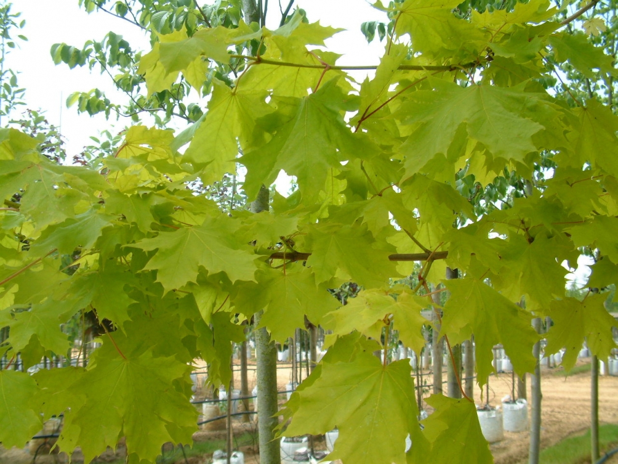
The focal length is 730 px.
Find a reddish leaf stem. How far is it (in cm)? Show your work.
Pixel: (450, 352)
Opposite edges: (425, 283), (469, 402)
Apparent size = √((469 - 425)² + (402 - 283)²) = 127 px
Physical size ≈ 13.5 cm
Distance from the camera = focal length × physical size / apparent size = 730 × 13.5 / 127 = 77.6 cm
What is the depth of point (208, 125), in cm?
81.2
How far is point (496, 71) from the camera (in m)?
0.813
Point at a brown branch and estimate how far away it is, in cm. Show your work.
Pixel: (356, 67)
Opposite edges: (229, 56), (476, 65)
Apparent size = √((476 - 229)² + (65 - 56)²) = 247 px
Physical size ≈ 26.5 cm
Distance from the camera = focal length × physical size / apparent size = 730 × 26.5 / 247 = 78.3 cm
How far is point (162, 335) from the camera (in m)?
0.794
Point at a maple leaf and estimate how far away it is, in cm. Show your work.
Pixel: (470, 113)
Opposite edges: (397, 118), (539, 124)
Apparent size = √((539 - 397)² + (124 - 118)²) = 142 px
Physical size ≈ 13.8 cm
Distance from the camera = focal length × physical size / apparent size = 730 × 13.8 / 142 = 70.9 cm
